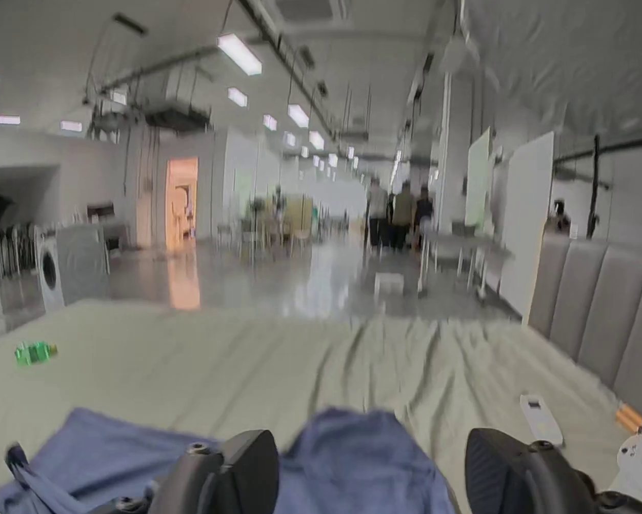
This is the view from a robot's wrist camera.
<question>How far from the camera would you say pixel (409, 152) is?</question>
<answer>approx. 7.175 meters</answer>
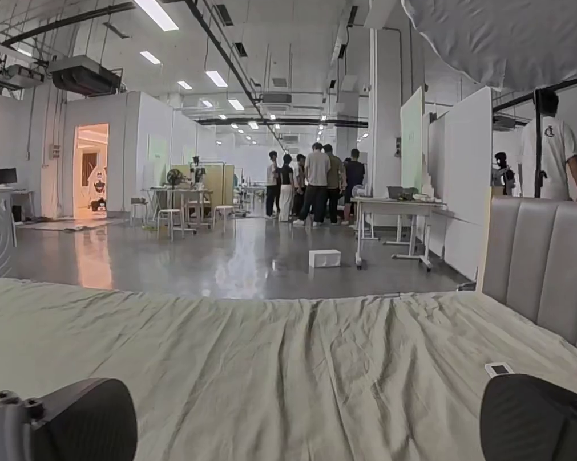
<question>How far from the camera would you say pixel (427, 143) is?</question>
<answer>approx. 3.776 meters</answer>
